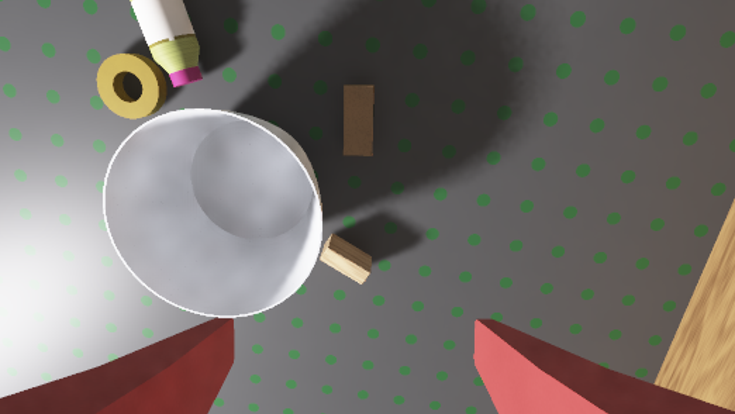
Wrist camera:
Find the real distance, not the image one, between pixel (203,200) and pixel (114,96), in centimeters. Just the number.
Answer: 14.4
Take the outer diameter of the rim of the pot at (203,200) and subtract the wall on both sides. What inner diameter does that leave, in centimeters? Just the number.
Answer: 19.3
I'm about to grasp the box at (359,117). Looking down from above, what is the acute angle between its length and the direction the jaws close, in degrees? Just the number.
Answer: 89
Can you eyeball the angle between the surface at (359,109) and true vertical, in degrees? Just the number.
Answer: 90
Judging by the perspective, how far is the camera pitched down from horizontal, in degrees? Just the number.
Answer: 71
